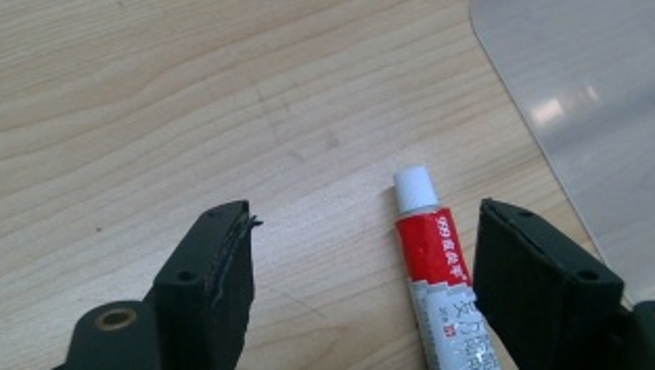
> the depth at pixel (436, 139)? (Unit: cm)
~19.7 centimetres
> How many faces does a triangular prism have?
five
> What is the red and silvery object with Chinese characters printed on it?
a squeeze tube, possibly of ointment
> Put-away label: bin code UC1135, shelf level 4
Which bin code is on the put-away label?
UC1135
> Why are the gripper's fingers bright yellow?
The gripper's fingers aren't yellow; they are black.
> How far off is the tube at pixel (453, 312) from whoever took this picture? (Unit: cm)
~15.8 centimetres
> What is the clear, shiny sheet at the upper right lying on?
The sheet is lying on a surface with a light wood grain.
